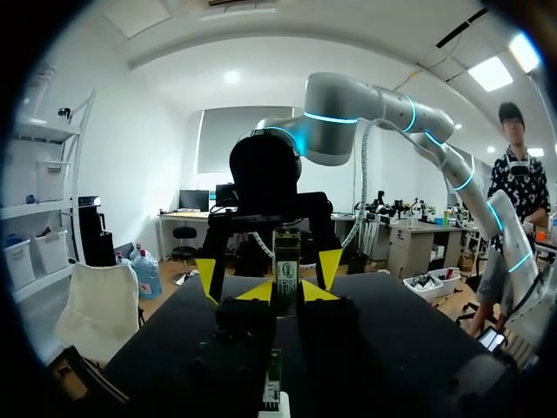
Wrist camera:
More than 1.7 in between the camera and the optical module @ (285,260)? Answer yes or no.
yes
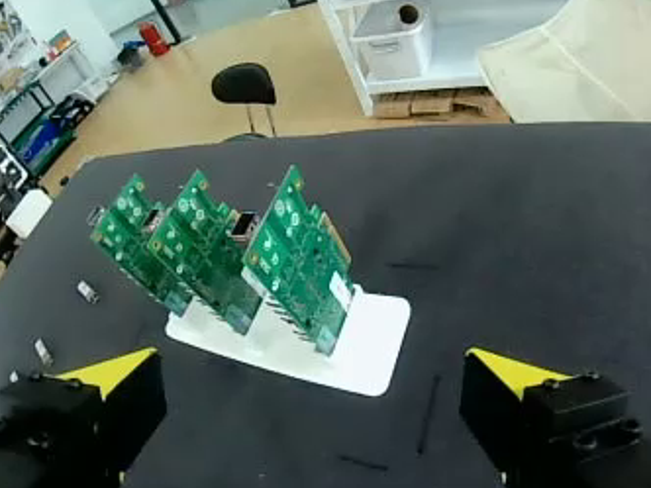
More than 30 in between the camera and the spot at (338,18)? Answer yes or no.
yes
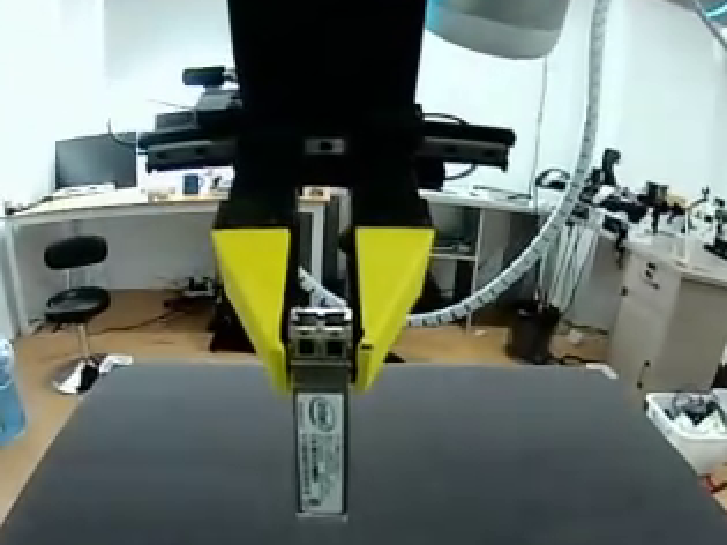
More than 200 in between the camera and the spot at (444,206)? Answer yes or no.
no
